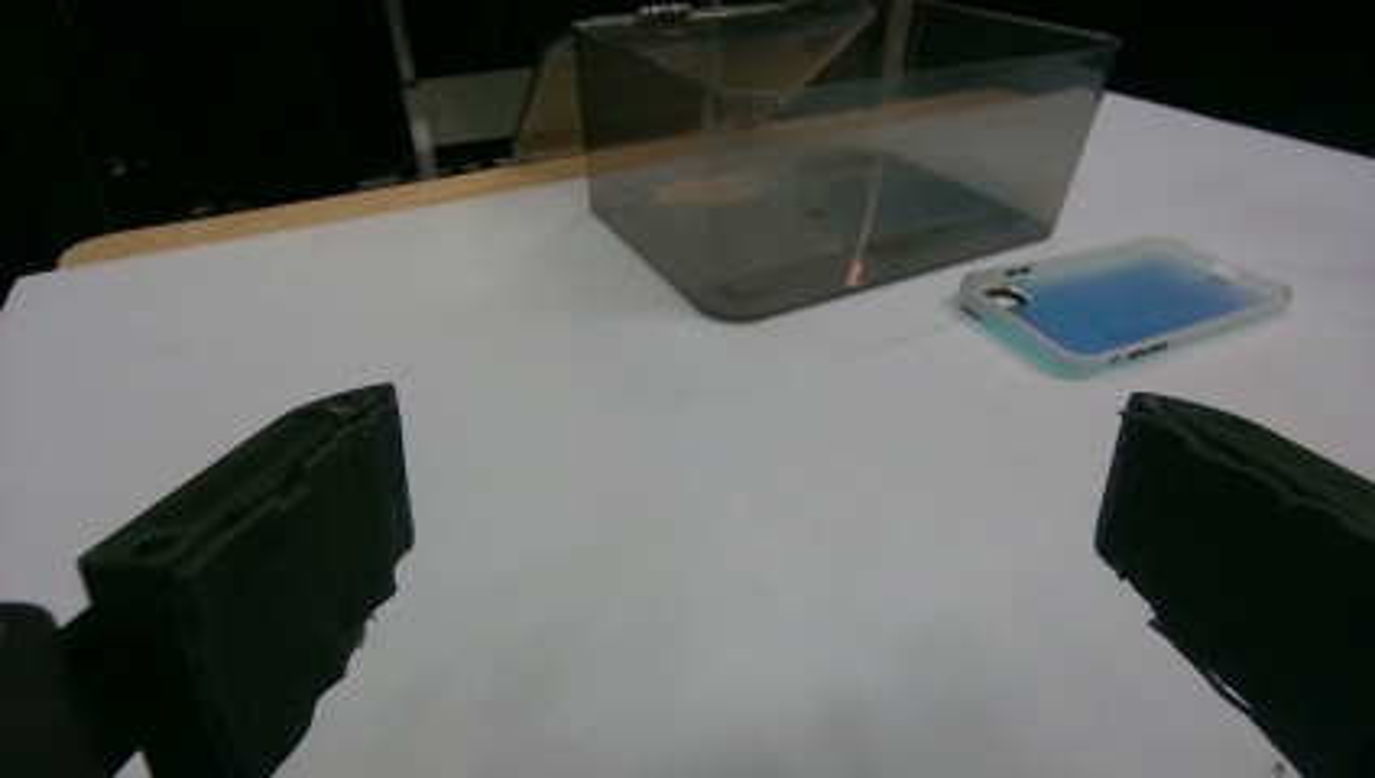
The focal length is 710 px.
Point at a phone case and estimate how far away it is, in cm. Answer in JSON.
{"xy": [1091, 309], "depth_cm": 32.5}
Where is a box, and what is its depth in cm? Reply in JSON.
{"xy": [831, 144], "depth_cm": 28.0}
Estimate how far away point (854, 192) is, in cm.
30.0
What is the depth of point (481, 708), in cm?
17.1
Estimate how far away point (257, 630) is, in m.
0.061
